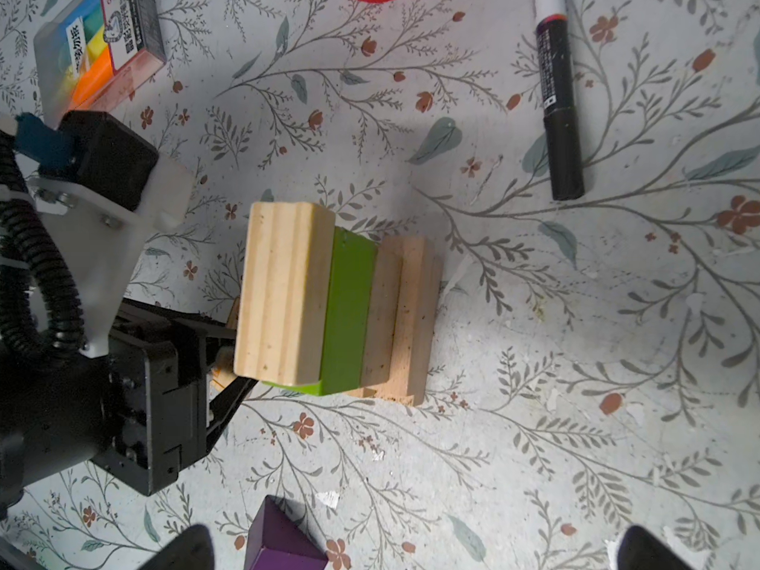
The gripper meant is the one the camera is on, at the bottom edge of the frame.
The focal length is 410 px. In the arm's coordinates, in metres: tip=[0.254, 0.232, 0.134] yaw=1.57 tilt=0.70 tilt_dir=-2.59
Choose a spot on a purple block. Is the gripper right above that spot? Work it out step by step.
Purple block: pixel (286, 562)
Going straight down, the gripper lands at: (511, 446)
Error right in the picture: about -0.128 m
Error up in the picture: about -0.066 m
Picture right, in the arm's axes = (cos(yaw), sin(yaw)) = (cos(1.57), sin(1.57)) = (0.001, 1.000)
Picture up, in the arm's axes = (-sin(yaw), cos(yaw)) = (-1.000, 0.001)
Move = error right * picture right + error up * picture up = -0.128 * (0.001, 1.000) + (-0.066) * (-1.000, 0.001) = (0.066, -0.128) m
Goal = tip + move = (0.254, 0.232) + (0.066, -0.128) = (0.320, 0.104) m
Length of the move = sqrt(0.066^2 + (-0.128)^2) = 0.144 m
Lined up (within 0.02 m)? 0.144 >= 0.02, so no
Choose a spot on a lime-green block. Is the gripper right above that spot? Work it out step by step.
Lime-green block: pixel (354, 252)
Going straight down, the gripper lands at: (511, 446)
Error right in the picture: about -0.043 m
Error up in the picture: about 0.081 m
Picture right, in the arm's axes = (cos(yaw), sin(yaw)) = (cos(1.57), sin(1.57)) = (0.001, 1.000)
Picture up, in the arm's axes = (-sin(yaw), cos(yaw)) = (-1.000, 0.001)
Move = error right * picture right + error up * picture up = -0.043 * (0.001, 1.000) + 0.081 * (-1.000, 0.001) = (-0.081, -0.043) m
Goal = tip + move = (0.254, 0.232) + (-0.081, -0.043) = (0.173, 0.189) m
Length of the move = sqrt((-0.081)^2 + (-0.043)^2) = 0.092 m
Lined up (within 0.02 m)? 0.092 >= 0.02, so no
